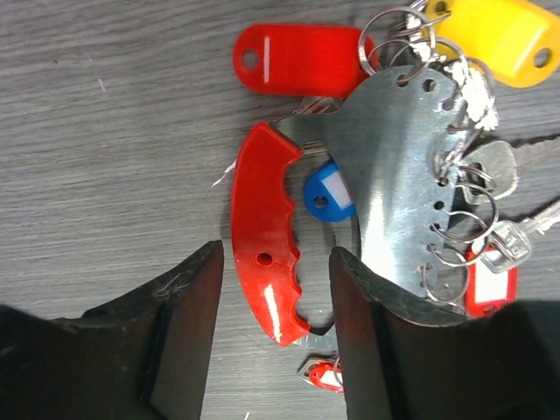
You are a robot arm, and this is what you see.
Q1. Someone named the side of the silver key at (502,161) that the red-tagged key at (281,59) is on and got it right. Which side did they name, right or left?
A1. Left.

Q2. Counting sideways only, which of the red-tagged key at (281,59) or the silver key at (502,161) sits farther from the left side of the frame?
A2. The silver key.

